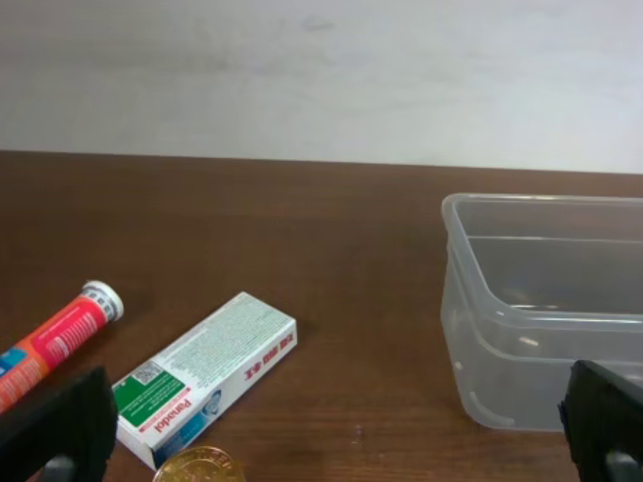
With 12 o'clock as straight ahead, which is closer to the direction of the orange tube for a viewer at the camera looking where it looks: 9 o'clock or 3 o'clock?
9 o'clock.
If this photo were placed immediately to the right of another photo, would the orange tube be closer to the join than to this photo's outer edge?
Yes.
